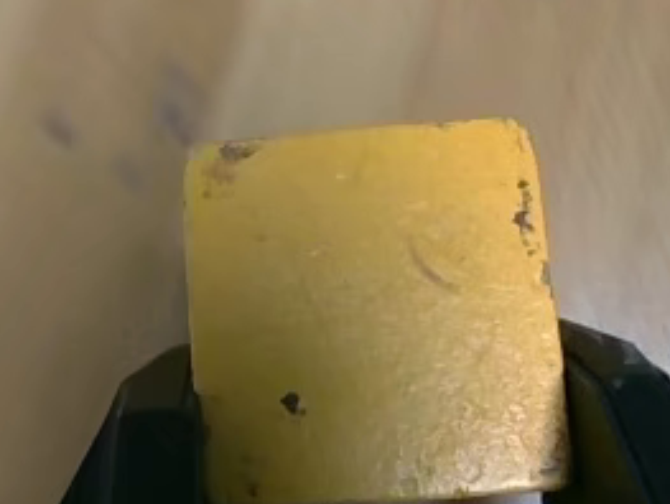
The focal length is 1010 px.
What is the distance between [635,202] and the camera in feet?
0.560

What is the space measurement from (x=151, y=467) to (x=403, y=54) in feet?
0.342

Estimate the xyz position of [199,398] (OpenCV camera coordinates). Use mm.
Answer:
(-15, 16, 110)

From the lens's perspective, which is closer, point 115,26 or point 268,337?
point 268,337

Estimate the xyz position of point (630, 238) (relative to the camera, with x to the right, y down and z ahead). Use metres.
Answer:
(0.047, -0.002, 0.169)

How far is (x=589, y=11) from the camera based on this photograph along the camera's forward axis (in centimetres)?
18.0

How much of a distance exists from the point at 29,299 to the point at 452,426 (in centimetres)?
8.9

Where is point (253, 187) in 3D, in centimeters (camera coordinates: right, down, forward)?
(-0.9, -0.7, 11.5)

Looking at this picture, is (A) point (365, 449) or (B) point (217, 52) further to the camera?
(B) point (217, 52)

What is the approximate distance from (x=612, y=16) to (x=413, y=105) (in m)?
0.037

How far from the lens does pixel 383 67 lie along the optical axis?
0.178m

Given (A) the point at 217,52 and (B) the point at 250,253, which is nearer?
(B) the point at 250,253

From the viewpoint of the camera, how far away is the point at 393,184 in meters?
0.114

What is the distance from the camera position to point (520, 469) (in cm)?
10.8

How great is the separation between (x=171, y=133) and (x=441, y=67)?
0.156ft

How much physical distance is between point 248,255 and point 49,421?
6.8 cm

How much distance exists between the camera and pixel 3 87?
17.9 cm

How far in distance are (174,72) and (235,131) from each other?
0.052 feet

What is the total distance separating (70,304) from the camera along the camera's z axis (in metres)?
0.168

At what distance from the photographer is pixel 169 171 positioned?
0.174 m

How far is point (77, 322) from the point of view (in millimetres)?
167
